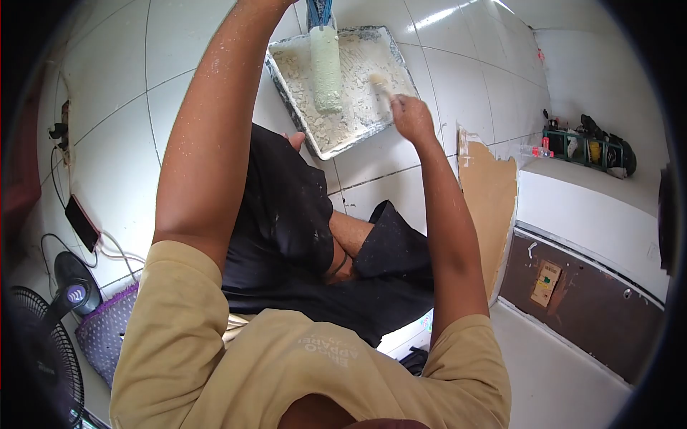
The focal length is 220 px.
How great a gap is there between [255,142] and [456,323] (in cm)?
37.9

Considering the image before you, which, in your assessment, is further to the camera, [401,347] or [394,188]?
[401,347]

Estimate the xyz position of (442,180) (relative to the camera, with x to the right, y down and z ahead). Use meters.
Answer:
(0.185, -0.072, 0.366)

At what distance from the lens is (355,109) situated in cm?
48.0

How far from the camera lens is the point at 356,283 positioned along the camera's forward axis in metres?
0.512

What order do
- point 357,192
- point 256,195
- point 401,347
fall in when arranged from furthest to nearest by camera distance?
point 401,347, point 357,192, point 256,195

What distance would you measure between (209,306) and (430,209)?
38.5 cm

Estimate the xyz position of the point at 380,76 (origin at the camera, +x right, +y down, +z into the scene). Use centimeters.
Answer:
(10.4, -37.2, 47.8)

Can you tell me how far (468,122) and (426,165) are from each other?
50.4 cm

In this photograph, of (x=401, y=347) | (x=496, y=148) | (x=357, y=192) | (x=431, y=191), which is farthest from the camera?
(x=401, y=347)

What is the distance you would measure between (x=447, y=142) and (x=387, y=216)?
0.376 m

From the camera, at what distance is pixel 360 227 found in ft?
1.657

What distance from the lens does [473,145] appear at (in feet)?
2.338

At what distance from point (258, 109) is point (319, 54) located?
0.591 feet

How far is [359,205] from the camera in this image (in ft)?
1.930

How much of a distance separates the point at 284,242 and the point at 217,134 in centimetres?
21.8

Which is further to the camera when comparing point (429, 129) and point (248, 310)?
point (429, 129)

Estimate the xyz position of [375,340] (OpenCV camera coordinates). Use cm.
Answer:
(9.0, 30.3, 49.1)

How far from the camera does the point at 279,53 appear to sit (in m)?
0.368

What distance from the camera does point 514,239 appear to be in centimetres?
109.7

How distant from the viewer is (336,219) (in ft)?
1.631

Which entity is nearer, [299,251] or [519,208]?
[299,251]

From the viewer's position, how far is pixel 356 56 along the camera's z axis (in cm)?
43.8
